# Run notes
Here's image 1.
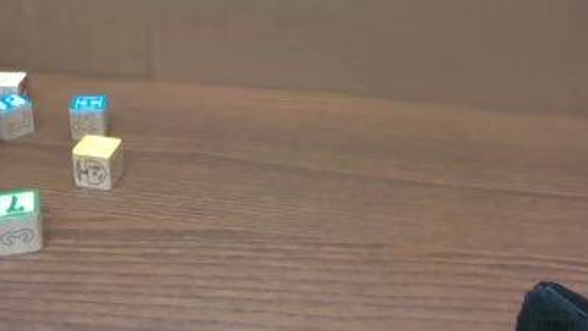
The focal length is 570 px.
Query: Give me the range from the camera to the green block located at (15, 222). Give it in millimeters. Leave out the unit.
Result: 368
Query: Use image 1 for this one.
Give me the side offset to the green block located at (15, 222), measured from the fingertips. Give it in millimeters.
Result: left by 152
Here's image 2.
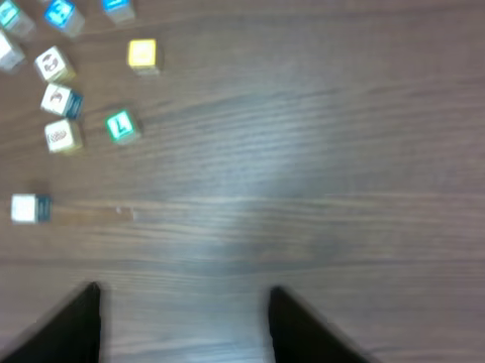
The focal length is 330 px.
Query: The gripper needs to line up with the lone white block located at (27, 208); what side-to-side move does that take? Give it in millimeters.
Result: left by 203
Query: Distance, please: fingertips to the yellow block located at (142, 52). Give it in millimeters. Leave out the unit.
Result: 339
